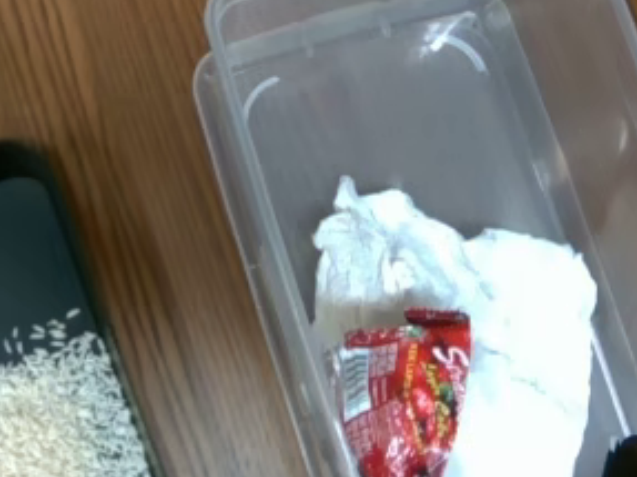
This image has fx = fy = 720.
<question>I need the actual distance from the surface at (298, 322) to the surface at (191, 258), not the on-screen one. Tell me briefly.</question>
<answer>Just about 0.084 m.</answer>
<question>I need the actual distance from the surface at (382, 360) to the surface at (635, 422), not the on-screen one. Tell me briefly.</question>
<answer>Just about 0.181 m.</answer>
<question>I need the actual distance from the surface at (14, 433) to the surface at (480, 418), not the on-screen one. Tell me briefly.</question>
<answer>Just about 0.231 m.</answer>
<question>What's the distance to the surface at (191, 258) from the camera position? Answer in a sentence.</question>
<answer>The surface at (191, 258) sits about 0.379 m away.</answer>
<question>Estimate the camera's range to the surface at (14, 433). Tell me briefly.</question>
<answer>Roughly 0.345 m from the viewpoint.</answer>
<question>Find the depth of the surface at (611, 349). Answer in a sentence.</question>
<answer>The camera is 0.423 m from the surface at (611, 349).</answer>
<question>In this picture, how far from the camera is the surface at (635, 422)? Tell me briefly.</question>
<answer>About 0.423 m.</answer>
